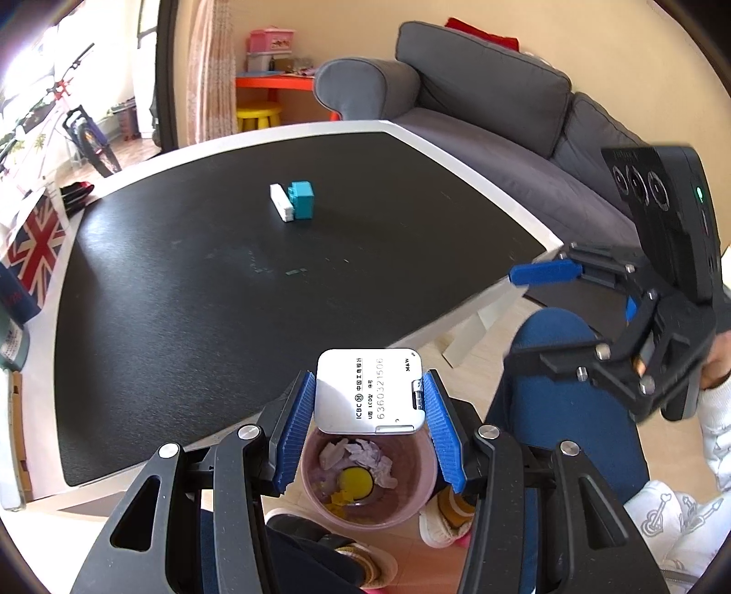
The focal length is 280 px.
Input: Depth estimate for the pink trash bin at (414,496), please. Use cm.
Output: Close to 38.2 cm.
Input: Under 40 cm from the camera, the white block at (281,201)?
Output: Yep.
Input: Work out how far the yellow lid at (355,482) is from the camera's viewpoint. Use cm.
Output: It's about 50.6 cm away.
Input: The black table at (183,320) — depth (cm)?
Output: Maybe 19.8 cm.
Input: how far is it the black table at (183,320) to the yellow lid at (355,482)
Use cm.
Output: Around 48.3 cm, point to point.
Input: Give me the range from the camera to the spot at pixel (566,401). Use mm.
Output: Approximately 220 mm.
